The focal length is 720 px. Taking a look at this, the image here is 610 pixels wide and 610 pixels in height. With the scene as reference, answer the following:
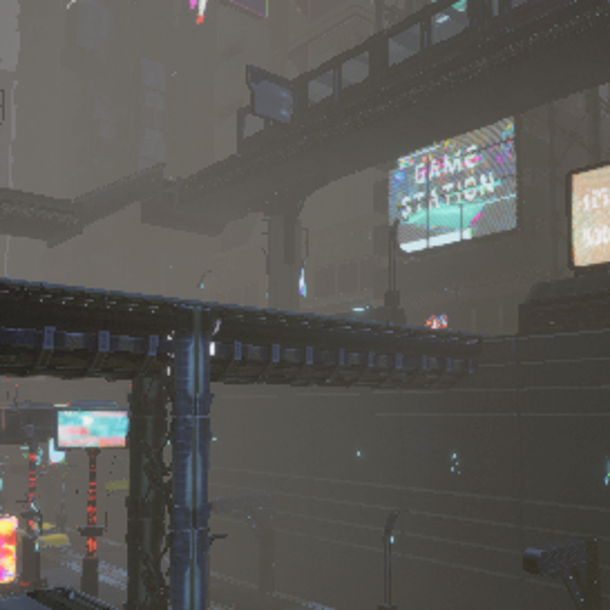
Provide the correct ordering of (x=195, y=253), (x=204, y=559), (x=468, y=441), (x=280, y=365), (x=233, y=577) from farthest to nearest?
(x=195, y=253), (x=233, y=577), (x=468, y=441), (x=280, y=365), (x=204, y=559)

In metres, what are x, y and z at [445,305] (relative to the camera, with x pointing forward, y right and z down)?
(43.05, 8.63, 0.11)

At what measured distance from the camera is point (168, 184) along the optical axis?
48326 mm

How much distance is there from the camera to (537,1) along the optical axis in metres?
28.2

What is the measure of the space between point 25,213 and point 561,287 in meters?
30.6

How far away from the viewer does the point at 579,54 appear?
93.0 feet

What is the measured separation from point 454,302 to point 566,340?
58.3 feet

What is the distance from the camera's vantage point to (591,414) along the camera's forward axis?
2379 centimetres

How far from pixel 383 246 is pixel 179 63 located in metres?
45.5

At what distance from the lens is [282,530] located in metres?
36.2

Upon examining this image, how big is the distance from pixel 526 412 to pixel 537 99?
48.8 feet

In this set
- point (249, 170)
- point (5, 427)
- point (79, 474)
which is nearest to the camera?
point (5, 427)

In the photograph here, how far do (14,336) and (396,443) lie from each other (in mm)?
18491

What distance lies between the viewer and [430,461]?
29.3m

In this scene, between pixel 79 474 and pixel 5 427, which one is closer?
pixel 5 427

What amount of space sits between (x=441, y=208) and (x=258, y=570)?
23.6 metres

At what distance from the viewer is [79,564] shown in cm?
4317

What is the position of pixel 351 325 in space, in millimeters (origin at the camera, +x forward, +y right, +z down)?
(24336, 1656, 750)

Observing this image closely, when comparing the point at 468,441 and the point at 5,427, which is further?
the point at 5,427

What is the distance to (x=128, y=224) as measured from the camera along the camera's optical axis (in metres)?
80.2

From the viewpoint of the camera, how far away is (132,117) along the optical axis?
82286mm

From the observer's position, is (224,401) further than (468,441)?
Yes

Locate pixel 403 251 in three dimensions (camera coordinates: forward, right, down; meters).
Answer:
(45.72, 6.39, -3.30)
